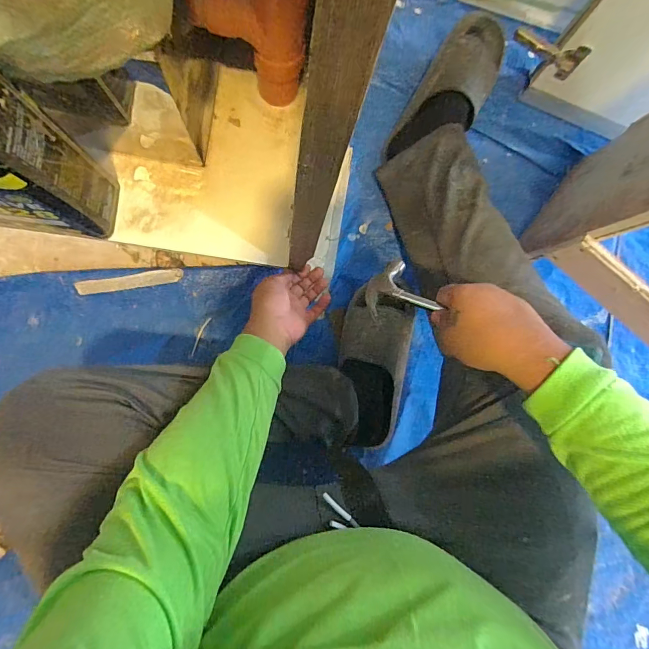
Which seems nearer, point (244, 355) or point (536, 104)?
point (244, 355)

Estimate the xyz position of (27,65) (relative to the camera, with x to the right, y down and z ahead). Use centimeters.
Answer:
(-22.9, -20.0, 30.4)

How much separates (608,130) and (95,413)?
89.0 cm

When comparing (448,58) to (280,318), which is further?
(448,58)

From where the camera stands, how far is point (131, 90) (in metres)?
0.50

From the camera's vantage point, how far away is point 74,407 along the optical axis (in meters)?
0.38

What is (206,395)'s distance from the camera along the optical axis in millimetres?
390

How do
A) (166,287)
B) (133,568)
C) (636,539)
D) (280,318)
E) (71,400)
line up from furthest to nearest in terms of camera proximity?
1. (166,287)
2. (280,318)
3. (71,400)
4. (636,539)
5. (133,568)

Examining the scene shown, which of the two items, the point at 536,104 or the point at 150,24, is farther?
the point at 536,104

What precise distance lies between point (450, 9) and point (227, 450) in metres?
0.86

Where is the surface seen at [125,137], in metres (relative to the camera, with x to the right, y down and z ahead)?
(-0.276, -0.259, 0.545)

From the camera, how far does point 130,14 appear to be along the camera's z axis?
0.31 meters

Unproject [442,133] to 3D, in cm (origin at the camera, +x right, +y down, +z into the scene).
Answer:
(18.3, -29.8, 61.3)

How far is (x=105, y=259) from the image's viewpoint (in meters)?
0.65

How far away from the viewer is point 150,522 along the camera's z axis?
0.28 m

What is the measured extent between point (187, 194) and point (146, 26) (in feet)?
0.85

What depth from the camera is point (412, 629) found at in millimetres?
225

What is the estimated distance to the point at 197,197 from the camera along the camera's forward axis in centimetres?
56.2

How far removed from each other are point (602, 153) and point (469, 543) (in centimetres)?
66.1

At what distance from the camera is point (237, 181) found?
0.56 meters

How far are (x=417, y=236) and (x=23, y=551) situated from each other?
23.14 inches

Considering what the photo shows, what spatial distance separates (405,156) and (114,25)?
445mm

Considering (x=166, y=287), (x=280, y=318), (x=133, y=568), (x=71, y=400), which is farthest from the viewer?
(x=166, y=287)
